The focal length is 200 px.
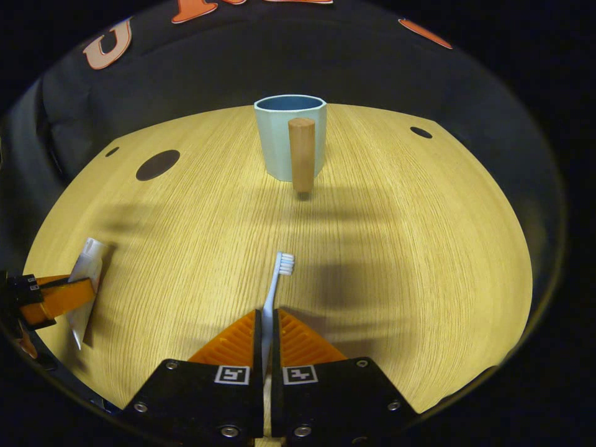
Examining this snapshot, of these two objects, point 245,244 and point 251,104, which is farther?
point 251,104

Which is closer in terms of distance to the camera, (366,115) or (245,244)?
(245,244)

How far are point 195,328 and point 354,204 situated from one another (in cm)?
20.0

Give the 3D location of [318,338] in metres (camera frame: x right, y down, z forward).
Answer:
(0.016, 0.077, 0.100)

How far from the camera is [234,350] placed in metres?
0.08

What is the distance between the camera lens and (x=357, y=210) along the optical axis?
0.20 metres

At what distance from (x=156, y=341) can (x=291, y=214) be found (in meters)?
0.19

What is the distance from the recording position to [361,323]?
0.13 m

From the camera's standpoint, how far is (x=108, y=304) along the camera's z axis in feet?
0.39

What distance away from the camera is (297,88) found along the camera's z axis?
0.36 meters

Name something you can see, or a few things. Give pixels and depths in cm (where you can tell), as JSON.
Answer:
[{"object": "coaster", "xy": [158, 164], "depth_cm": 26.4}, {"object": "pale blue toothbrush", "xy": [278, 266], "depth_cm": 15.8}, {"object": "tube", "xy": [87, 263]}, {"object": "light blue cup", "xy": [279, 143], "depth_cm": 18.1}]

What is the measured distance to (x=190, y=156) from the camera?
270 millimetres

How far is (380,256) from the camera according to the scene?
0.548 ft

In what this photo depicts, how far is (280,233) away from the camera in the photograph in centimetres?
18.1

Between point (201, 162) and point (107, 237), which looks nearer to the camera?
point (107, 237)

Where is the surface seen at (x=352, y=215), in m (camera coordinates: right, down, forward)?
(0.056, -0.010, 0.195)

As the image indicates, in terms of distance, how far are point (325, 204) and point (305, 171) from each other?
0.159 ft

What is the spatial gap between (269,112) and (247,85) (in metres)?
0.33
